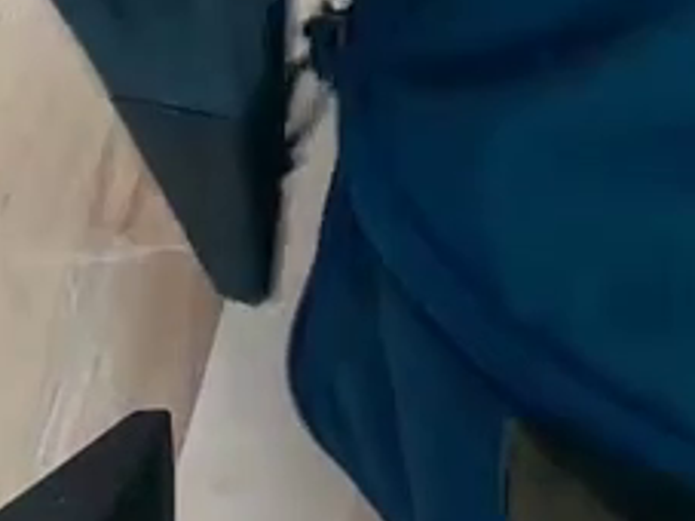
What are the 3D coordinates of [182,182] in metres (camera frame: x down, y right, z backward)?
(-0.012, -0.026, -0.155)

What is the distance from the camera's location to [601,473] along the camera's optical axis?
0.089 meters

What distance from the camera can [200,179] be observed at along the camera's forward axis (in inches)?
6.01

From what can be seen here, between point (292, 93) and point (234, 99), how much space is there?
0.014 metres

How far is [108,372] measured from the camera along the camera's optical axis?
25.8 centimetres

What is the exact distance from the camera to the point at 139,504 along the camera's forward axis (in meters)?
0.080

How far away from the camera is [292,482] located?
259 millimetres

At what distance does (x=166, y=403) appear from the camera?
0.258 meters

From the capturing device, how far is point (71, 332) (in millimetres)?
258

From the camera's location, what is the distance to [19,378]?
0.254m

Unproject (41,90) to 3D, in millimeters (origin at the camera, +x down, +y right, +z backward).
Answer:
(-47, -85, -271)

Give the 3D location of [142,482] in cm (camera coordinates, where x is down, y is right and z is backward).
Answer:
(1.9, -1.7, -8.3)

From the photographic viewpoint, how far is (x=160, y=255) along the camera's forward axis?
0.266 meters
